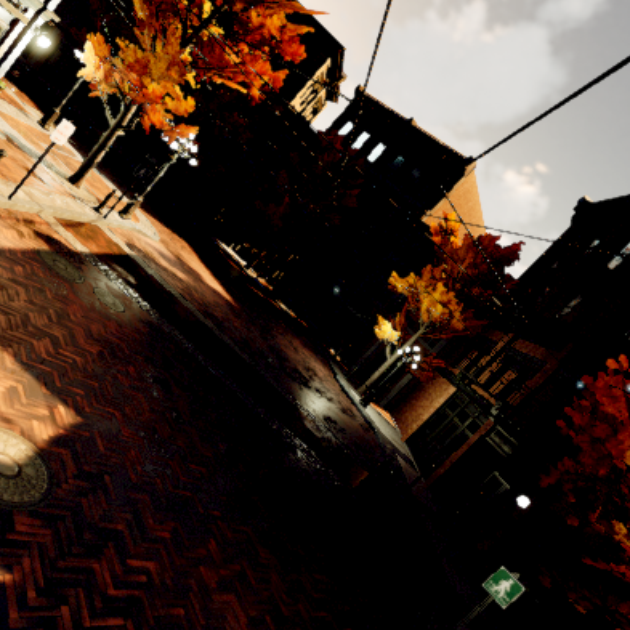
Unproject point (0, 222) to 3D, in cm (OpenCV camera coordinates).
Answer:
(-588, -172, 935)

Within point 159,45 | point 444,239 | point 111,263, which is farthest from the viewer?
point 444,239

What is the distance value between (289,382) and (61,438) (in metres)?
11.3

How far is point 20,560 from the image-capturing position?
4005 millimetres

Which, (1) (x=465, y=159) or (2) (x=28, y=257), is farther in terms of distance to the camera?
(1) (x=465, y=159)

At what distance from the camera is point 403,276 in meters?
31.9

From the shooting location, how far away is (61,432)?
226 inches

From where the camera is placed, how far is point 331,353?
31400 mm

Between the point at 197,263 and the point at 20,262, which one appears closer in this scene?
the point at 20,262

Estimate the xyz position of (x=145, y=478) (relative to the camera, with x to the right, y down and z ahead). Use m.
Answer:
(-2.14, 2.06, 6.26)

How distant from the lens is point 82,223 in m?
13.4

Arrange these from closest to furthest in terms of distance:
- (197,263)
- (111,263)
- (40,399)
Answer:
(40,399), (111,263), (197,263)

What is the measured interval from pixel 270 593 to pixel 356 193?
28.1 m

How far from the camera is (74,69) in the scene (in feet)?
115

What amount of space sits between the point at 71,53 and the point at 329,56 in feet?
57.7

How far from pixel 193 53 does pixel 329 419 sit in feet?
39.9

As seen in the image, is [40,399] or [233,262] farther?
[233,262]

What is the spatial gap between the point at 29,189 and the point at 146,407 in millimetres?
7154

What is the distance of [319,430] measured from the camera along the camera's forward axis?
14.8 metres

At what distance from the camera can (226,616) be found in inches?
211

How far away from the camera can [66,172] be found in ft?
53.1

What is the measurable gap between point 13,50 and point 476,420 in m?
19.9

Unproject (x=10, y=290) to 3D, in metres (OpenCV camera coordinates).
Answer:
(-4.60, -0.35, 7.51)
